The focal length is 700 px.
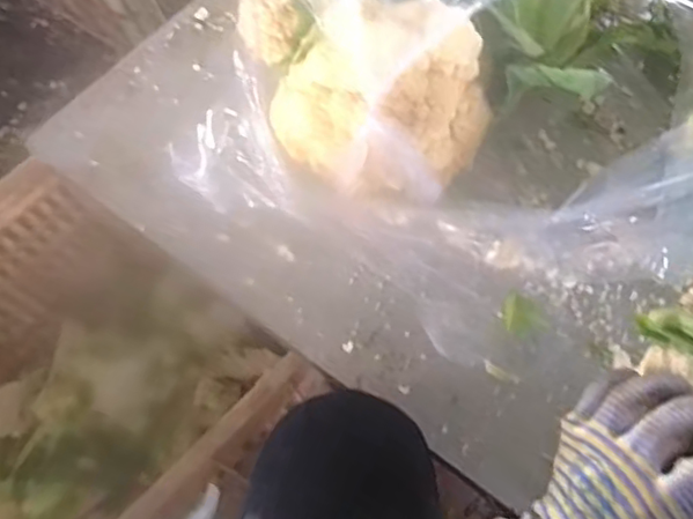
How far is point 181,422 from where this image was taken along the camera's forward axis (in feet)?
2.746

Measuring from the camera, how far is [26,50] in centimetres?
118.7

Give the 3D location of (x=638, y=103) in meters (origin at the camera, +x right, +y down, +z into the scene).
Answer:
(0.263, -0.141, 0.597)

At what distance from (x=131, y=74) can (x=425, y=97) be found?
34.8cm

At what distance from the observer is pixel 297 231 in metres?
0.576

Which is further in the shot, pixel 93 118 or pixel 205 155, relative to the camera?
pixel 93 118

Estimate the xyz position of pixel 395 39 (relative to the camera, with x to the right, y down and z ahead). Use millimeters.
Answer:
(35, -156, 482)

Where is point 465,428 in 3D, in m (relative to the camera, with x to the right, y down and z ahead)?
(0.088, 0.121, 0.513)

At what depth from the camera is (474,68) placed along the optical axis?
51.4cm

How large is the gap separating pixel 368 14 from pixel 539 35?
14.7cm

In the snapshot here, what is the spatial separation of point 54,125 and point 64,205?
0.104 m

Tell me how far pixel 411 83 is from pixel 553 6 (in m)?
0.150

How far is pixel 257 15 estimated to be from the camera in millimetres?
569

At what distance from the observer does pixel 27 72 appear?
1.169 meters

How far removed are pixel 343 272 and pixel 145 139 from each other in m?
0.242

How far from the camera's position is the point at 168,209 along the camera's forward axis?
2.045 ft

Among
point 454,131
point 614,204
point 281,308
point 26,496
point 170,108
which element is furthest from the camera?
point 26,496

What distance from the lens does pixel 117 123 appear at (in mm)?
685

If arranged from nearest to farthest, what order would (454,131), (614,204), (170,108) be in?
(614,204)
(454,131)
(170,108)

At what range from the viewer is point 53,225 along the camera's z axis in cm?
78.6

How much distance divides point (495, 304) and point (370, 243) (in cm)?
11.0

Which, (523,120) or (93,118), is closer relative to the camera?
(523,120)

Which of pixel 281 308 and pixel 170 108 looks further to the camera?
pixel 170 108
